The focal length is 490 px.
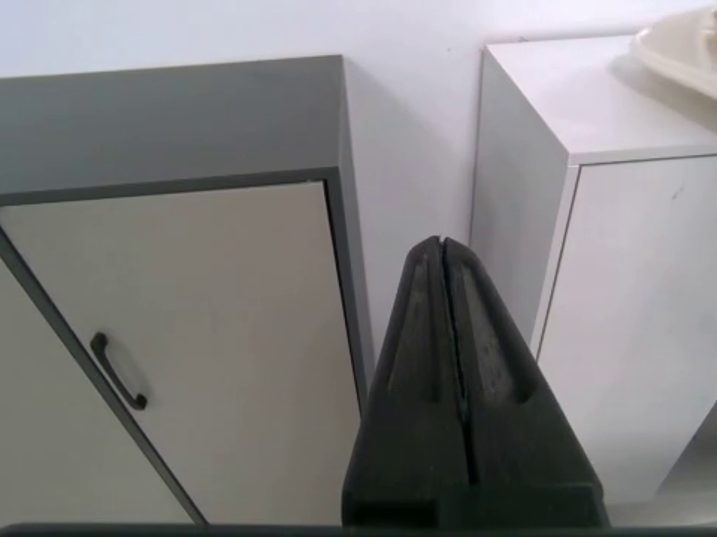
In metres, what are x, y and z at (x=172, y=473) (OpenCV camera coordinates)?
(-0.244, 0.272, 0.665)

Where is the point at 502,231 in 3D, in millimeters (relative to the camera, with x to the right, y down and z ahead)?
(175, -44, 579)

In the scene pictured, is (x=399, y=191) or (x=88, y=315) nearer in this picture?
(x=88, y=315)

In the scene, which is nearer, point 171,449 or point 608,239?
point 608,239

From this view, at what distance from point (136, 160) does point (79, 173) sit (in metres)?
0.043

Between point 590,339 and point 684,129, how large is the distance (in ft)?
0.760

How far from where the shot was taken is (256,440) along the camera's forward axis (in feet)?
2.036

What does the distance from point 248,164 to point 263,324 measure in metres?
0.163

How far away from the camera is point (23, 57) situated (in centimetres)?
60.0

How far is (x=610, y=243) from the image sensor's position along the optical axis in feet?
1.397

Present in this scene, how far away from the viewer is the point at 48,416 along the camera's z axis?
572 millimetres

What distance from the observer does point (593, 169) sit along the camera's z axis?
0.378 meters

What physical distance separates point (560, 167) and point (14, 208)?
434 mm

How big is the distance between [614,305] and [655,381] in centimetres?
16.6

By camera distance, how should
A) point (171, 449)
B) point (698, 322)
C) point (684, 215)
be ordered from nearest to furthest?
point (684, 215), point (698, 322), point (171, 449)

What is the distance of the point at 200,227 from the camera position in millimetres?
415

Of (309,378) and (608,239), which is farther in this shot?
(309,378)

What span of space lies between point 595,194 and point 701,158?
89mm

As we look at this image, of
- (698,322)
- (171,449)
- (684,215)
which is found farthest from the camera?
(171,449)

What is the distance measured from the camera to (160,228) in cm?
41.7

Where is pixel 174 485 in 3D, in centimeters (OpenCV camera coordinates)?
(-24.9, 29.6, 68.3)

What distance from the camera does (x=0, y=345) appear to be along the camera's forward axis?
49.6 cm

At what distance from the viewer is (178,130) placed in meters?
0.463
